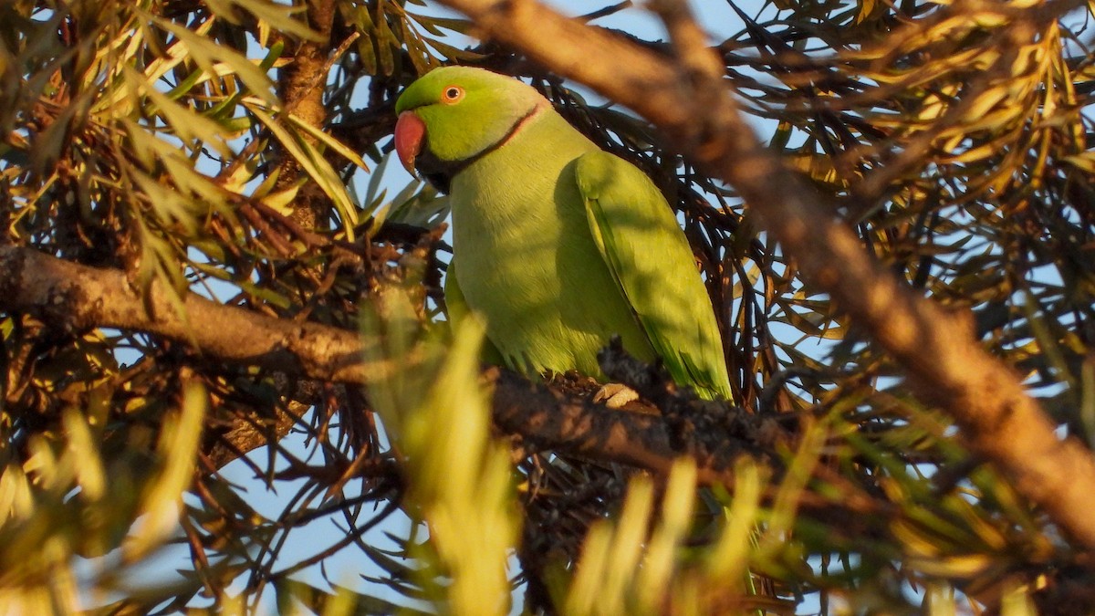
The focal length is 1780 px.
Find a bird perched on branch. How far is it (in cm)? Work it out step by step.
Position in the image: (557, 234)
Opposite edges: (411, 83), (711, 396)
Size in pixels = sqrt((711 - 411)^2 + (396 - 83)^2) = 434 px
Actual size: about 14.5 cm
Depth = focal length * actual size / size in pixels = 1780 * 14.5 / 434 = 59.5 cm
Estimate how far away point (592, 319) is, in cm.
59.4
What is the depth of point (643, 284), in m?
0.590
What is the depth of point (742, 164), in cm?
32.5
